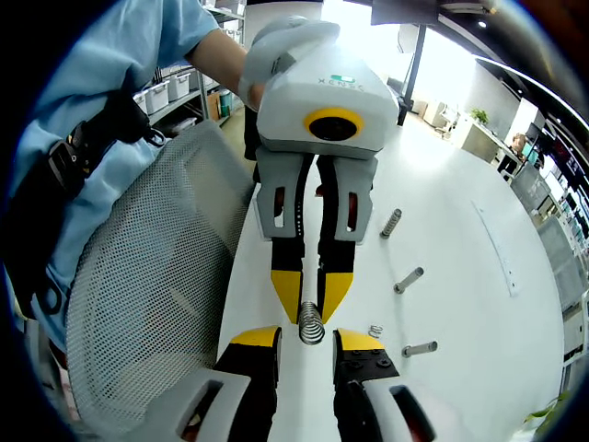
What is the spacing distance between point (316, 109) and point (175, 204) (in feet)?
0.771

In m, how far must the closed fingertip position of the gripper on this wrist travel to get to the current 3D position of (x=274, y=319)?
0.108

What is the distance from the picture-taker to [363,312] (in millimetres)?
229

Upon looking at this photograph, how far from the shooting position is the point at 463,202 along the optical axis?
1.284 feet

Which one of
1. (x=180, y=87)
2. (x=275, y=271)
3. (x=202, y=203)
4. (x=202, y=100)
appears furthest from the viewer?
(x=202, y=100)

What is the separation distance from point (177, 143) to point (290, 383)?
1.143 feet

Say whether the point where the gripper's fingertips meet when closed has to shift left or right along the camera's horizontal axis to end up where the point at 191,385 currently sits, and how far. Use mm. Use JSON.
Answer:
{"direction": "left", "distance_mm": 43}

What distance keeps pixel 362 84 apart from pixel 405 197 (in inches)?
14.12

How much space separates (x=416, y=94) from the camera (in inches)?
111.83

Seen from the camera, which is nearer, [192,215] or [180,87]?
[192,215]

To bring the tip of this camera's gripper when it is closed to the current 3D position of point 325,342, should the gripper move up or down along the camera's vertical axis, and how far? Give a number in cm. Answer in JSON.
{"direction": "down", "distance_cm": 6.6}

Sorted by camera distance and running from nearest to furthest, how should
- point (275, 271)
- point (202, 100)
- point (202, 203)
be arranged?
point (275, 271)
point (202, 203)
point (202, 100)

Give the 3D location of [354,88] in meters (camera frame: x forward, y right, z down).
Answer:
(0.065, 0.023, -0.062)

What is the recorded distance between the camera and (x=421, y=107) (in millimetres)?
3016

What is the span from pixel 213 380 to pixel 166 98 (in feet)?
6.227

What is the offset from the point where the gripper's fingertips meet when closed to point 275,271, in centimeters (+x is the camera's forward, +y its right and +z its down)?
(1.5, -2.3, -3.4)

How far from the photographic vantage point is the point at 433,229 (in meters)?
0.321

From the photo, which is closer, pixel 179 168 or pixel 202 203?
pixel 179 168

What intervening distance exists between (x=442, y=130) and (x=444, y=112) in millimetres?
404

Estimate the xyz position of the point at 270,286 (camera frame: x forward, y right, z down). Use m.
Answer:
(0.243, -0.041, 0.068)

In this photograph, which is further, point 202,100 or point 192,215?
point 202,100

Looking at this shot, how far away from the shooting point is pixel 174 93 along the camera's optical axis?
115.4 centimetres

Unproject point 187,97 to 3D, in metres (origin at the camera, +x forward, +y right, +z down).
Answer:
(1.245, -1.066, -1.267)

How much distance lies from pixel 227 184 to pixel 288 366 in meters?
0.296

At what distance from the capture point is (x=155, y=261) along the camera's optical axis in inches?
7.23

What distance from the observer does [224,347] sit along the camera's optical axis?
0.190m

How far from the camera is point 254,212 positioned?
1.034 ft
